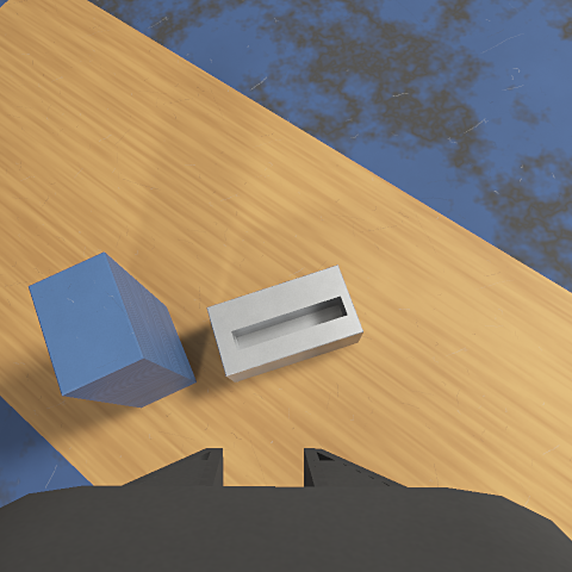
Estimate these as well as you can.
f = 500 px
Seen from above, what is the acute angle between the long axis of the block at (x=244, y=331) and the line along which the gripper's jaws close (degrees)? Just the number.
17
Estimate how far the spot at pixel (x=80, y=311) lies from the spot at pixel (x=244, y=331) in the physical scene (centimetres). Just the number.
12.2
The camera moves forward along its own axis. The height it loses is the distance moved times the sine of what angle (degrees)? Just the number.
73
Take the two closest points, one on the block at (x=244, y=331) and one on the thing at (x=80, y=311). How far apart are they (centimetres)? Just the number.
2.7
